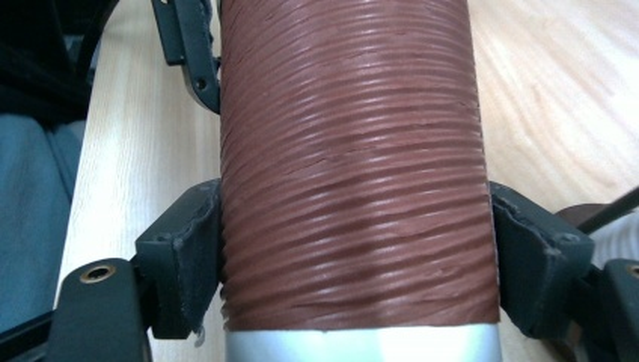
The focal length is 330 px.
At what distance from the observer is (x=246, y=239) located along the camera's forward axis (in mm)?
70

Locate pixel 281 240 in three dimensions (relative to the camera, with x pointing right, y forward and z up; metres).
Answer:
(-0.007, 0.063, -0.012)

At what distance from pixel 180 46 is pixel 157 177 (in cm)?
13.6

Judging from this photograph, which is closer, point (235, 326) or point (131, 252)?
point (235, 326)

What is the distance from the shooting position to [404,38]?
2.58 inches

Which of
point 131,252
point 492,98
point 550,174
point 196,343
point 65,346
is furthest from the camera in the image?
point 492,98

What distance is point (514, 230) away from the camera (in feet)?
0.240

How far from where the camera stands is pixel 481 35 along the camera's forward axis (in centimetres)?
30.2

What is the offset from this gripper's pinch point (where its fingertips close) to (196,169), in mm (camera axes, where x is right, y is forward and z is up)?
(-92, 111, 14)

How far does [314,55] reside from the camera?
6.5 cm

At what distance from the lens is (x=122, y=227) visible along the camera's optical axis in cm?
20.1

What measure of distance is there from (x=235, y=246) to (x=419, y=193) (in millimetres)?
41

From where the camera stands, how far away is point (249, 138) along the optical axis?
0.071 metres

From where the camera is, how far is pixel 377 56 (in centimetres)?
6.4

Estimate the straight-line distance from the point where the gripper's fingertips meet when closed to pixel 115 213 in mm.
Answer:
167

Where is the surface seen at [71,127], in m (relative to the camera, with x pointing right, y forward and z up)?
(-0.230, 0.303, 0.050)

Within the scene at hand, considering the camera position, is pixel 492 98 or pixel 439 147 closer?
pixel 439 147

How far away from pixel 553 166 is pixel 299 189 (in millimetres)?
235

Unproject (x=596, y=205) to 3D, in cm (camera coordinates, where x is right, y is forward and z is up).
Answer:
(17.0, 19.9, -1.5)

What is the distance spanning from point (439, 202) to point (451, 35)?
3.9 centimetres

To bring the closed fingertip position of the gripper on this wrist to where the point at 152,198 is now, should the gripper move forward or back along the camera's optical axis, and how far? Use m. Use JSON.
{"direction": "forward", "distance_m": 0.099}

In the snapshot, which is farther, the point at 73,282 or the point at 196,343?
the point at 196,343

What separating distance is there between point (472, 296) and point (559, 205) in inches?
7.77

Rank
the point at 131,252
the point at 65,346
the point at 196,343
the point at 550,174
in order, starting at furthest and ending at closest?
the point at 550,174, the point at 131,252, the point at 196,343, the point at 65,346

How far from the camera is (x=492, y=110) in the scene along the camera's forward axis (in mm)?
254

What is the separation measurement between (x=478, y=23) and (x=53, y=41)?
0.415 meters

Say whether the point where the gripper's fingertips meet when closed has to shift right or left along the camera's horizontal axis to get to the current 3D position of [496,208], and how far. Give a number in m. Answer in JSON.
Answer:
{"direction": "right", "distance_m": 0.035}
